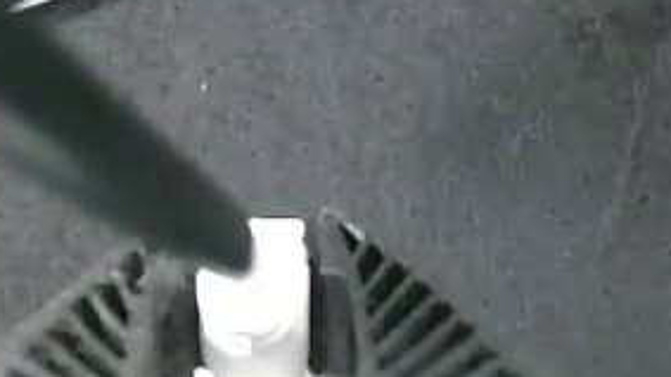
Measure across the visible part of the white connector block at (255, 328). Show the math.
Real span ≈ 1.2 cm
Edges: (200, 328), (309, 328)
Span in the image = 309 − 200 = 109 px
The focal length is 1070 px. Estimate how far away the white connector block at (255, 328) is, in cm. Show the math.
Distance = focal length × real span ÷ span in the image = 1070 × 1.2 ÷ 109 = 11.8 cm
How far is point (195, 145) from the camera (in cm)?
19.1
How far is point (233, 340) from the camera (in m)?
0.117
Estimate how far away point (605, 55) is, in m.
0.179
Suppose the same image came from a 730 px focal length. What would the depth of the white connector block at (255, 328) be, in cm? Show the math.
Distance = focal length × real span ÷ span in the image = 730 × 1.2 ÷ 109 = 8.0 cm
